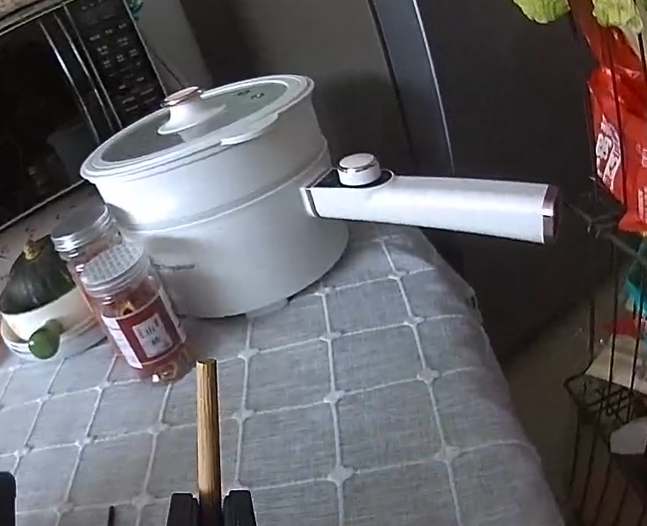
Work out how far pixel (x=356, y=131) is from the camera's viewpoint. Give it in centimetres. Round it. ~68 cm
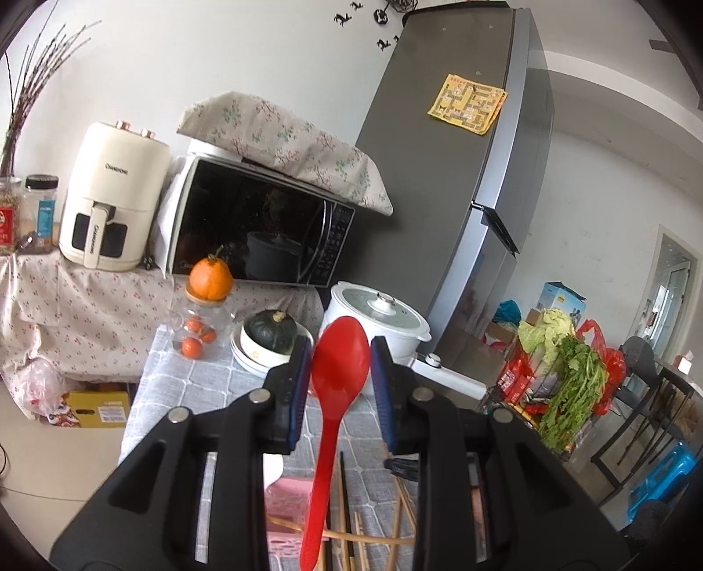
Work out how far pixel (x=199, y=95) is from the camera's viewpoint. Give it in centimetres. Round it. ~57 cm
